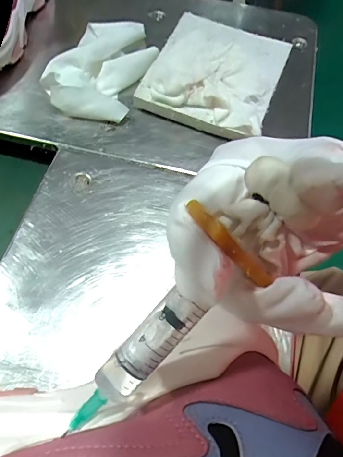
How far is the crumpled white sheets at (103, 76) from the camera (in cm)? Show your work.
Edge pixels: (127, 21), (76, 117)
Physical size ~ 11.7 cm
Size in pixels = sqrt((127 - 76)**2 + (117 - 21)**2) = 109 px
Focal length ~ 340 px
Depth = focal length * physical size / size in pixels = 340 * 11.7 / 109 = 36.5 cm
